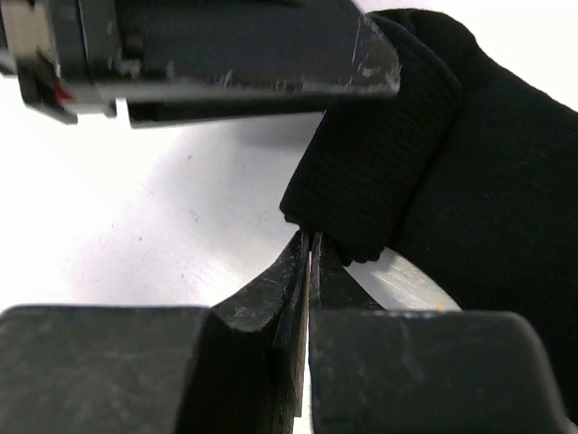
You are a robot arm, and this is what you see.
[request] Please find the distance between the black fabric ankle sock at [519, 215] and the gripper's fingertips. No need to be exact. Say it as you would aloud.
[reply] Seven centimetres.
